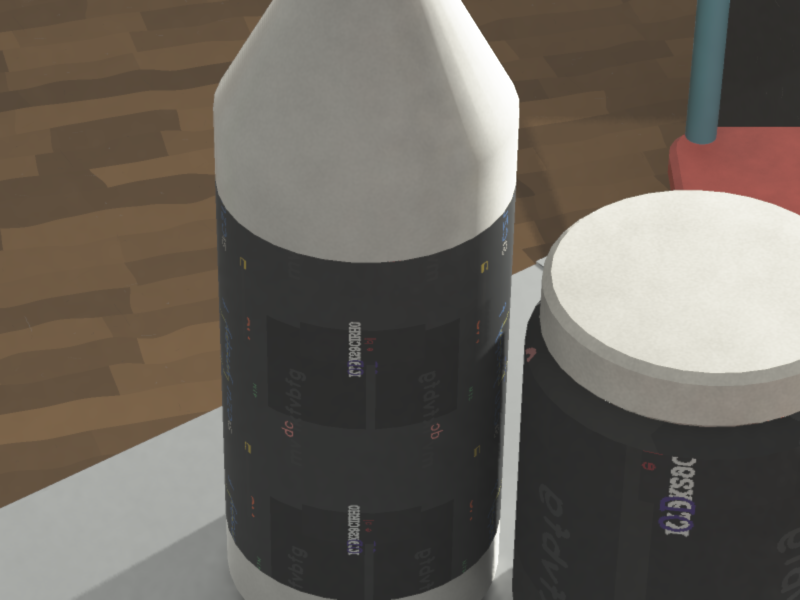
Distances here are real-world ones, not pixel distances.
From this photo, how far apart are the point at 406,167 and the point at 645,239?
70 millimetres

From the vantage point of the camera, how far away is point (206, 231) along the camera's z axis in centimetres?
312.8

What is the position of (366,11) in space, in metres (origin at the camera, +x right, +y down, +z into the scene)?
(-0.007, -0.061, 0.585)

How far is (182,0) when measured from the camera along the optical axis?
11.594 ft

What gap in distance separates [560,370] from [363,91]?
0.081m

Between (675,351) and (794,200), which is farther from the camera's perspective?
(794,200)

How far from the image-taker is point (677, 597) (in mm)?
626

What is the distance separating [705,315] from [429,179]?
0.229 ft

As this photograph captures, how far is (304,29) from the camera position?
59.0 cm

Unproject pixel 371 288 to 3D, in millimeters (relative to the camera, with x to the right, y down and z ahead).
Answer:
(-6, -3, 606)

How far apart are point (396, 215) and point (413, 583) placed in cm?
10.9

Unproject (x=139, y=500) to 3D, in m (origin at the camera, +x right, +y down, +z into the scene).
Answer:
(-0.067, 0.052, 0.713)

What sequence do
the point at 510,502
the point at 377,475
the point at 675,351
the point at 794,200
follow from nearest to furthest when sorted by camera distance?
1. the point at 675,351
2. the point at 377,475
3. the point at 510,502
4. the point at 794,200

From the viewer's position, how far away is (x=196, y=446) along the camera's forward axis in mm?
731

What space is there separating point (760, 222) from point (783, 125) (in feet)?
7.875

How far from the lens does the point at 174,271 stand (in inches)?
120.70

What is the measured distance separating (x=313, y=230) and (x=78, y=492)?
0.485ft

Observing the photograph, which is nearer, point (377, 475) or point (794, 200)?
point (377, 475)

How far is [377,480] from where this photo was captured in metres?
0.639

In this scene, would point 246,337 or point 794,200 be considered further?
point 794,200

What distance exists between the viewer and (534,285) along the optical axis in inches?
31.11

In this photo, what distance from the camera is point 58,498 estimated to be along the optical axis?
713mm

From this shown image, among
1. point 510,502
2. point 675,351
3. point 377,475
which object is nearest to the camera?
point 675,351
